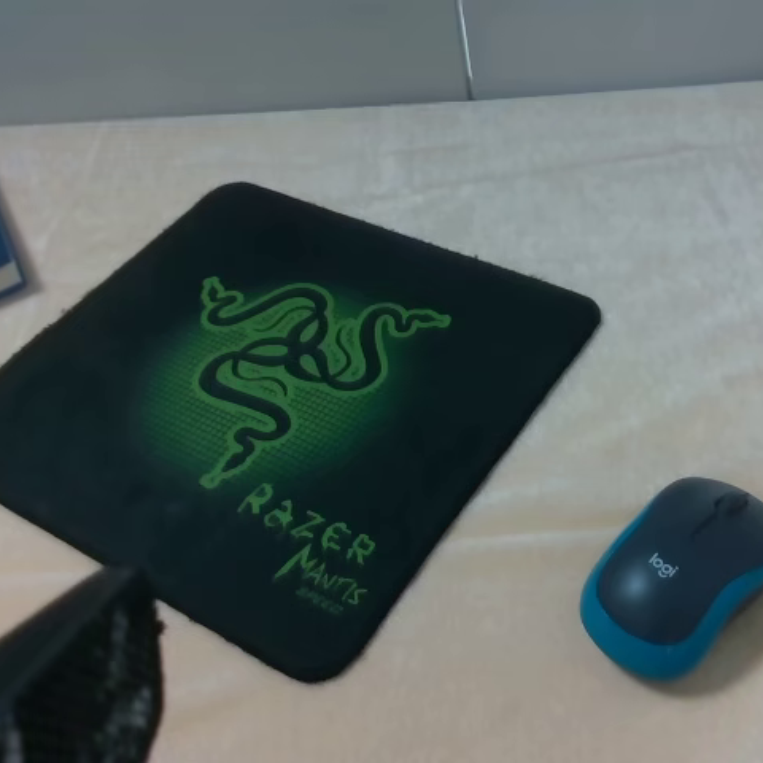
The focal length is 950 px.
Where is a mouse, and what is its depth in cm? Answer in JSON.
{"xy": [704, 549], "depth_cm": 37.4}
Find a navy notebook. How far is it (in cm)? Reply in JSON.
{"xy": [8, 278], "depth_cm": 59.0}
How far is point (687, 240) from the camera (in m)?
0.556
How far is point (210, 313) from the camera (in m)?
0.552
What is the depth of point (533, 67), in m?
0.663
